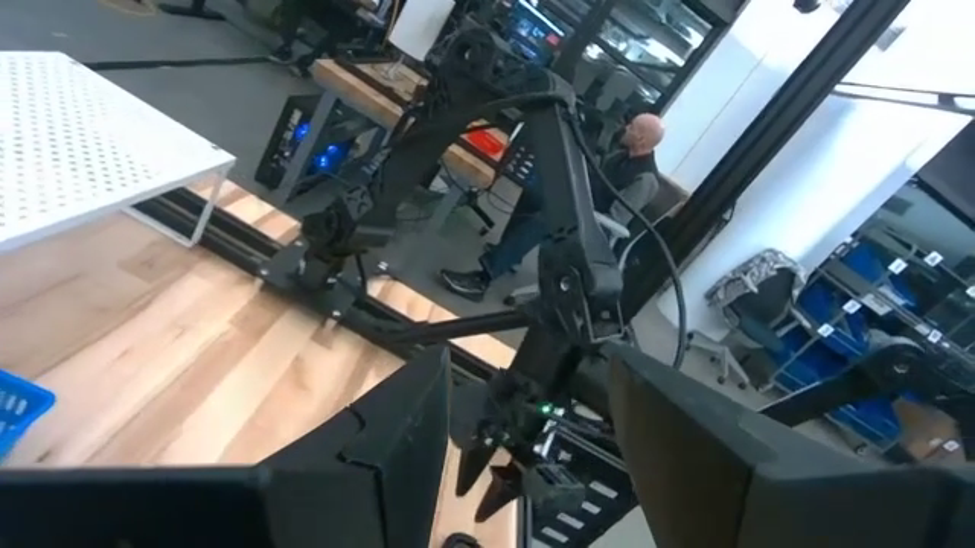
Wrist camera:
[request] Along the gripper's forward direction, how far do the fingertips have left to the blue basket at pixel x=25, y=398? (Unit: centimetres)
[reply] ~19.8 centimetres
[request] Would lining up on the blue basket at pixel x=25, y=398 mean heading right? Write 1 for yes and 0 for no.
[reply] 0
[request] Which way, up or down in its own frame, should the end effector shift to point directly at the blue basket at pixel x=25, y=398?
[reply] down
